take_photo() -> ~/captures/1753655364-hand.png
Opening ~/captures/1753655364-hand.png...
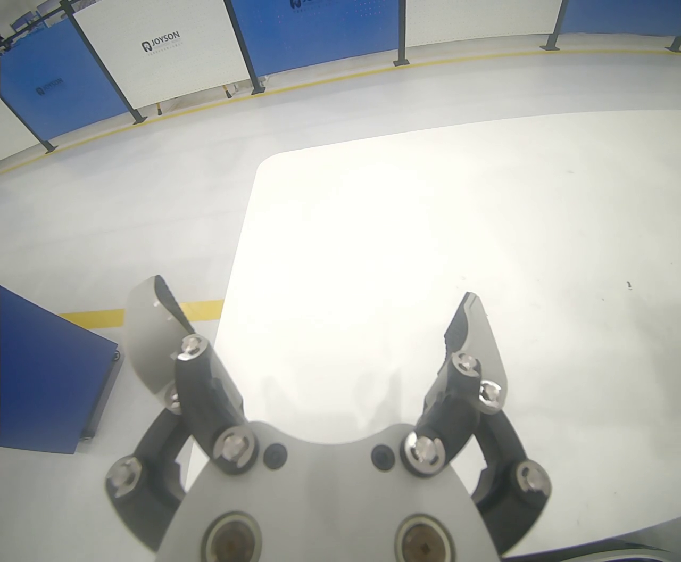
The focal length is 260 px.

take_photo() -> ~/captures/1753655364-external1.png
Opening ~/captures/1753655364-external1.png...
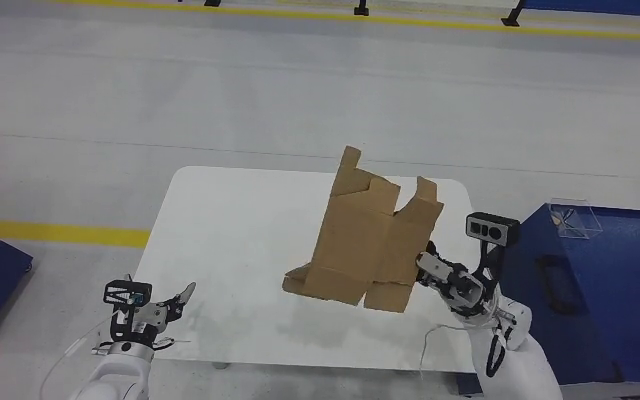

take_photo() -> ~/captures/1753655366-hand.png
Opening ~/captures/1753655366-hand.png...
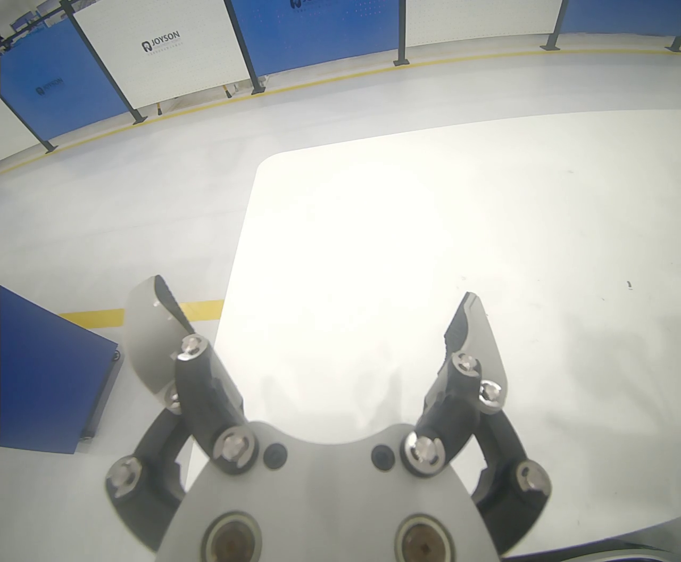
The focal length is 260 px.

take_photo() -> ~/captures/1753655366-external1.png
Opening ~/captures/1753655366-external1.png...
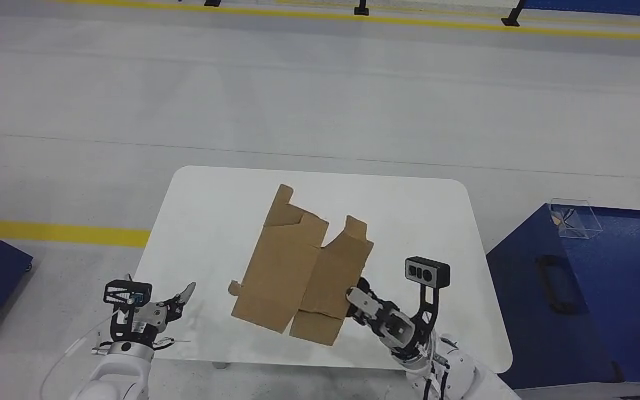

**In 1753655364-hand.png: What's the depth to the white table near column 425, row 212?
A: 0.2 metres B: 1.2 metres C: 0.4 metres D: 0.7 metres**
C

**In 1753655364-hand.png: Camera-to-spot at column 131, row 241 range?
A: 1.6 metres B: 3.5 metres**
A

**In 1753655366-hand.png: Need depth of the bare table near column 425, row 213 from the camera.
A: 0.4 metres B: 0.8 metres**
A

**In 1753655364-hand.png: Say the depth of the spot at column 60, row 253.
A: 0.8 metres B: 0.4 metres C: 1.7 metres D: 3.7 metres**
C

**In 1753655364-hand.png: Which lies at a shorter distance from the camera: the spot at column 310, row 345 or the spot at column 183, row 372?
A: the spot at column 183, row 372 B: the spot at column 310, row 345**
A

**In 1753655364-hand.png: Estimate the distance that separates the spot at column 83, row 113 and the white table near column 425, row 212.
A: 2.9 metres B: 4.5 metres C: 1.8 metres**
B

